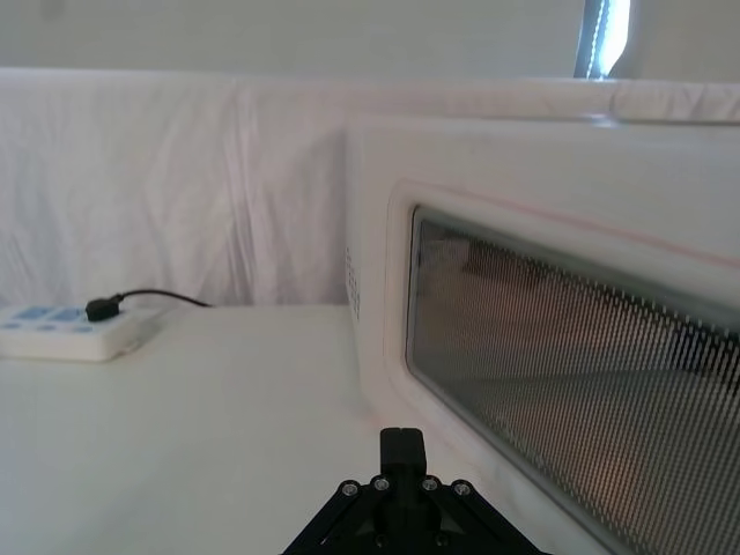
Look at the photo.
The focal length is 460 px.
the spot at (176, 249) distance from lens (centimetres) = 65.9
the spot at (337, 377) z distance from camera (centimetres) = 46.4
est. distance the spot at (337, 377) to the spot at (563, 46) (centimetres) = 77.7
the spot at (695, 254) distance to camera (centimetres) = 15.0
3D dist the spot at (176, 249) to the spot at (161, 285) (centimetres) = 6.1
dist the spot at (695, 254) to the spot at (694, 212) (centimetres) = 1.4
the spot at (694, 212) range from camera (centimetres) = 14.9
